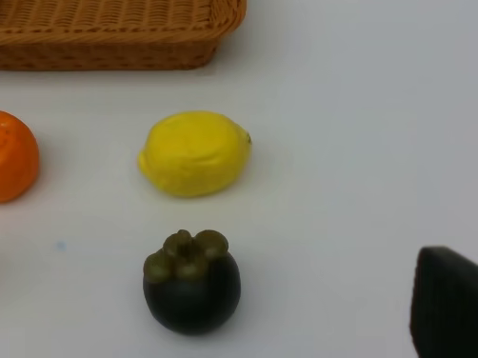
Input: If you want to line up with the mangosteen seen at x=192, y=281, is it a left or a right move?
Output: Right.
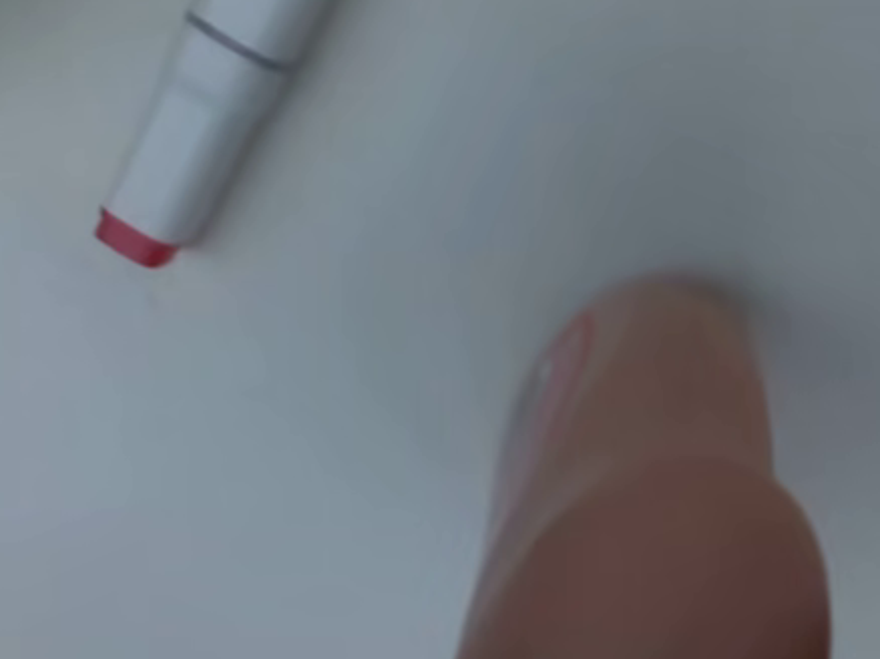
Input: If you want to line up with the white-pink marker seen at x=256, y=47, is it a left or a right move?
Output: Left.
